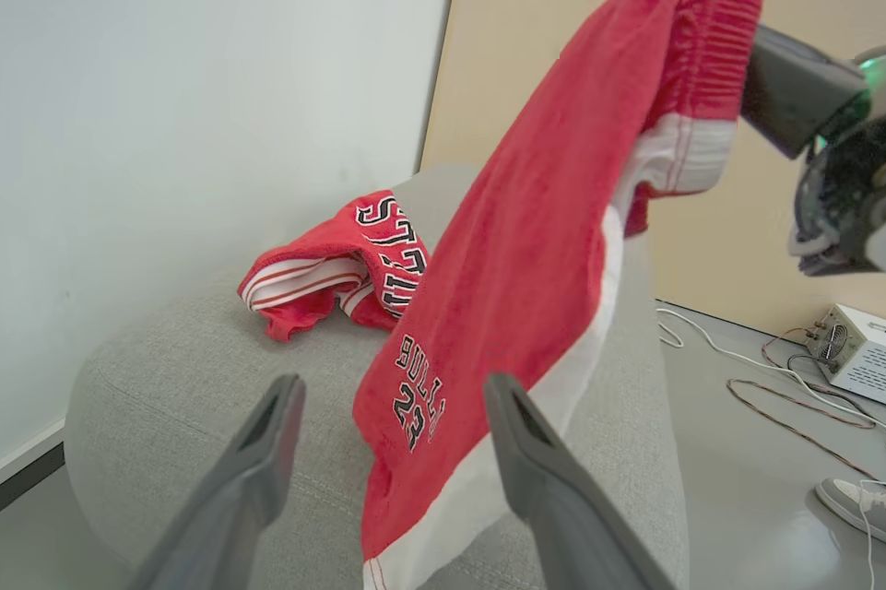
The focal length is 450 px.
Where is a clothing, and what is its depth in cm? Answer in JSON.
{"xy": [351, 265], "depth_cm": 41.1}
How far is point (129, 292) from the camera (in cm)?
68.7
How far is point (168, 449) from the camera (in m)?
0.35
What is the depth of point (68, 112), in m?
0.51
